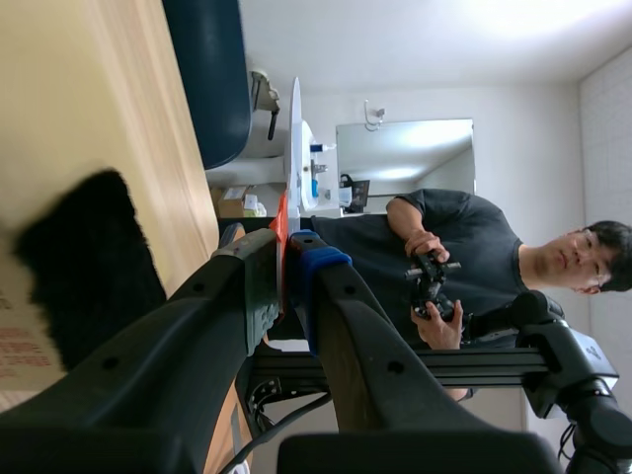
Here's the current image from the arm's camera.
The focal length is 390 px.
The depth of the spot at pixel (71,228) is 16.5 cm.
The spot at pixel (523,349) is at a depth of 83.4 cm.
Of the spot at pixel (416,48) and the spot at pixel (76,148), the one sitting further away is the spot at pixel (416,48).
